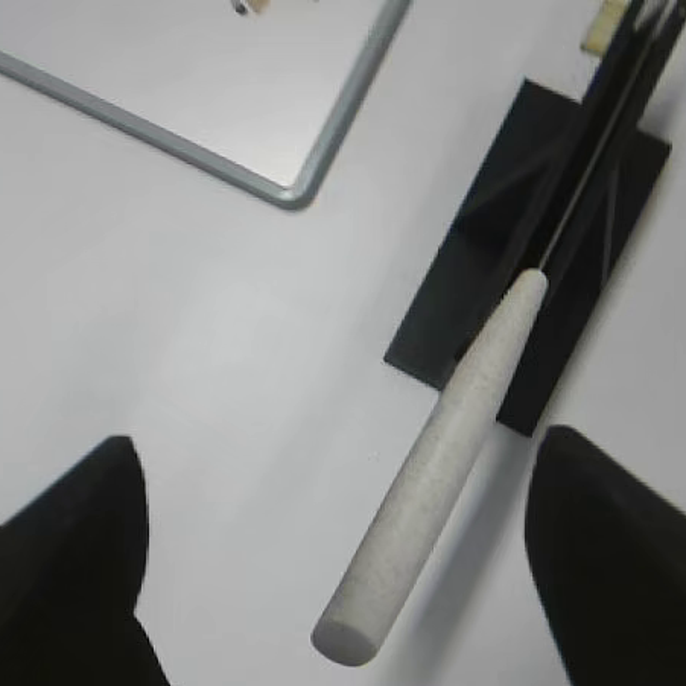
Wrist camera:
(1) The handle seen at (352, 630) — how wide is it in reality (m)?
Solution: 0.02m.
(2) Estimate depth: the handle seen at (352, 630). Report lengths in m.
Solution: 0.21m.
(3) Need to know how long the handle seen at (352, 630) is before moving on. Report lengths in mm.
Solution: 130mm.
